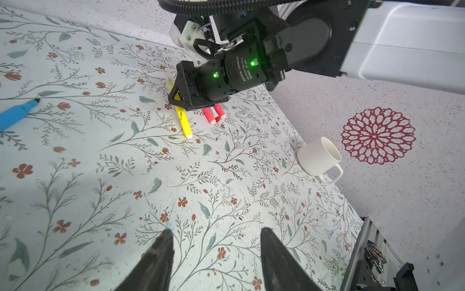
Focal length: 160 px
Determine how far the end effector tips are from the yellow pen seen at (184,120).
About 27.6 cm straight-line.
